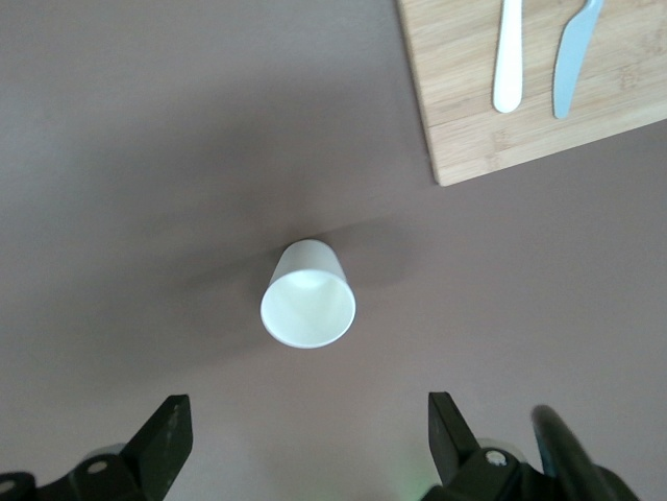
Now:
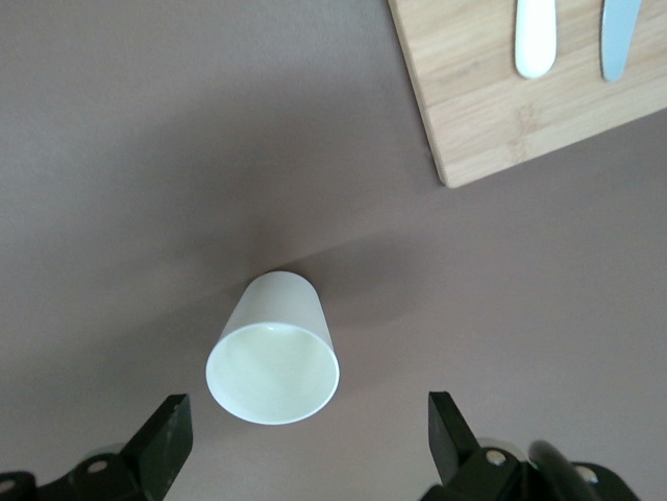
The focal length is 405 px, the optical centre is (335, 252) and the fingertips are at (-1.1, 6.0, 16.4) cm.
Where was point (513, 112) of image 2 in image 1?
[490, 135]
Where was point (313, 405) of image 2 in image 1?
[332, 335]
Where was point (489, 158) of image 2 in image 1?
[471, 166]
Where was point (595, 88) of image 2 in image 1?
[548, 122]
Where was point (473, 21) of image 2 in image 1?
[466, 70]
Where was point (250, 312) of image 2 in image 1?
[295, 263]
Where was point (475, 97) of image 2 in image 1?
[464, 122]
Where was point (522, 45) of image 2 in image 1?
[498, 87]
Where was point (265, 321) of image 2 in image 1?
[308, 269]
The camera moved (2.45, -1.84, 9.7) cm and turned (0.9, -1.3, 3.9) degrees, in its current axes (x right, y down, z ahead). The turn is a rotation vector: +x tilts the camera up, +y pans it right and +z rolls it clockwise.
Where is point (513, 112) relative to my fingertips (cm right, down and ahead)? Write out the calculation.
In image 1: (490, 135)
Lens distortion: small
With the camera's turn undone = (490, 135) rotated by (-0.9, 1.3, -3.9) degrees = (492, 130)
Disparity in x = 492 - 513 = -21 px
Pixels from centre = 492 - 335 = 157 px
Depth = (focal length * move right - pixels from centre * move ahead) / disparity = (405 * 2.45 - 157 * 9.7) / (-21) = (992.25 - 1522.9) / (-21) = -530.65 / (-21) = 25.3 cm
Right of the camera = (x - centre x) * depth / focal length = (513 - 335) * 25.3 / 405 = 11.1 cm
Down from the camera = (y - centre y) * depth / focal length = (112 - 252) * 25.3 / 405 = -8.7 cm
Offset = (right, down, depth) - fingertips = (11.1, -8.7, 25.3) - (-1.1, 6.0, 16.4) = (12.2, -14.7, 8.9) cm
Between the fingers? no
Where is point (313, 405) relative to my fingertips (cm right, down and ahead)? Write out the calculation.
In image 1: (332, 335)
Lens distortion: small
With the camera's turn undone = (332, 335) rotated by (-0.9, 1.3, -3.9) degrees = (347, 341)
Disparity in y = 341 - 405 = -64 px
Pixels from centre = 341 - 252 = 89 px
Depth = (focal length * move down - pixels from centre * move ahead) / disparity = (405 * (-1.84) - 89 * 9.7) / (-64) = (-745.2 - 863.3) / (-64) = -1608.5 / (-64) = 25.1 cm
Right of the camera = (x - centre x) * depth / focal length = (313 - 335) * 25.1 / 405 = -1.4 cm
Down from the camera = (y - centre y) * depth / focal length = (405 - 252) * 25.1 / 405 = 9.5 cm
Offset = (right, down, depth) - fingertips = (-1.4, 9.5, 25.1) - (-1.1, 6.0, 16.4) = (-0.3, 3.5, 8.7) cm
Between the fingers? no
